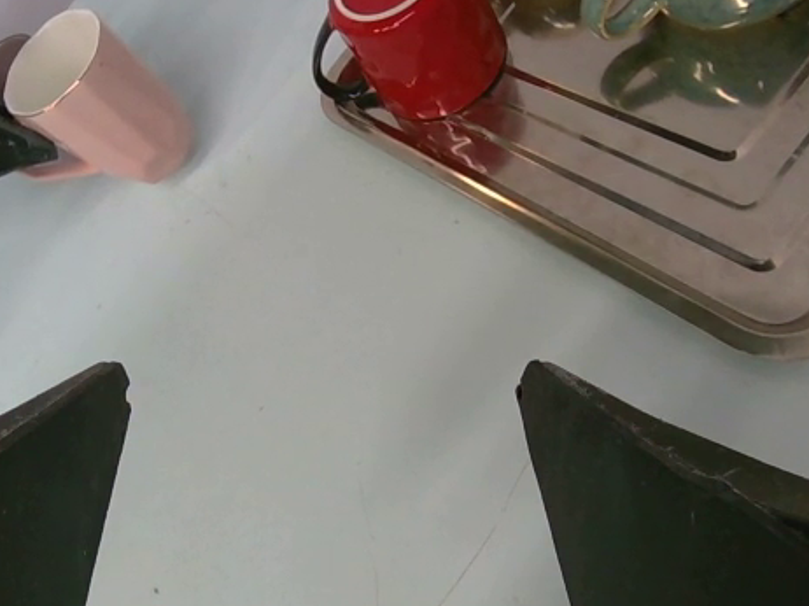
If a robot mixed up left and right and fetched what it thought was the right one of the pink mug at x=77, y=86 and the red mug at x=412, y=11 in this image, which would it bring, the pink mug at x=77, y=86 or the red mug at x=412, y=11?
The pink mug
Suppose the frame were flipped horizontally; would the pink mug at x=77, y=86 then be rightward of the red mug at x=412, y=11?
Yes
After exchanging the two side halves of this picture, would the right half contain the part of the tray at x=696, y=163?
No
